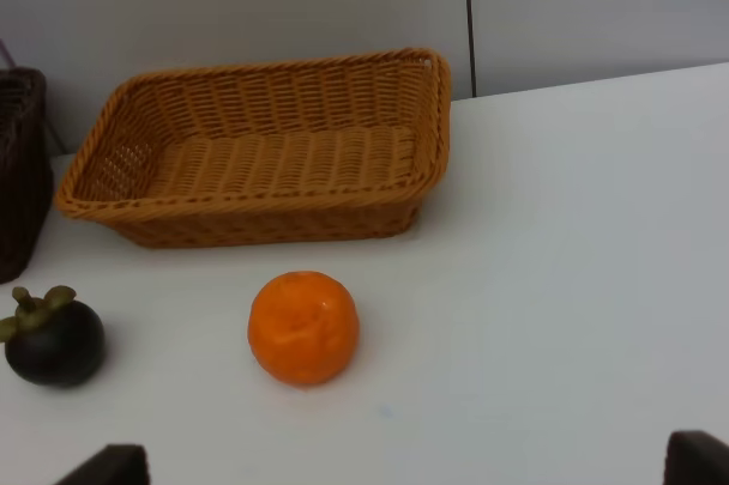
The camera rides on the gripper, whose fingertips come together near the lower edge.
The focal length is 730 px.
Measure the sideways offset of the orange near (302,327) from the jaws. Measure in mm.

left: 44mm

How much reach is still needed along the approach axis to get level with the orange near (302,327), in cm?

30.3cm

